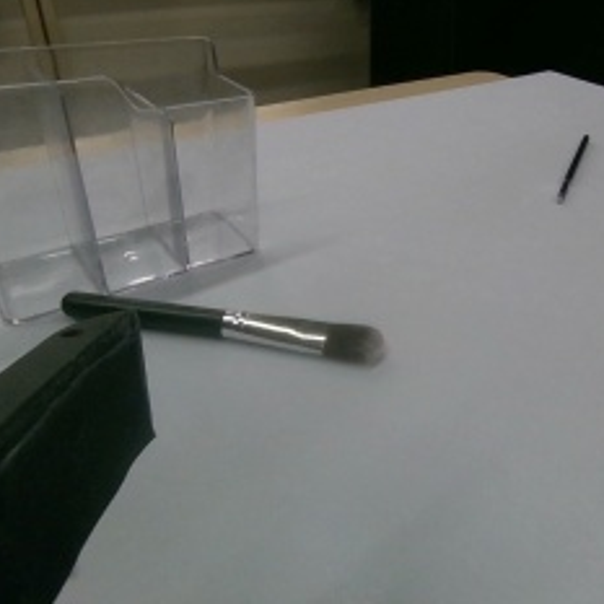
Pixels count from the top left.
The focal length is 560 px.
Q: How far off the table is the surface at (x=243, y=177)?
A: 0.045 metres
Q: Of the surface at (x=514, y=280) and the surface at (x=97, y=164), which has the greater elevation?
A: the surface at (x=97, y=164)
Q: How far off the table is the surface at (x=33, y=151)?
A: 0.075 metres
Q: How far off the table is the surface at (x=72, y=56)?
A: 0.094 metres
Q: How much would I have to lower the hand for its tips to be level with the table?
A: 0.092 metres
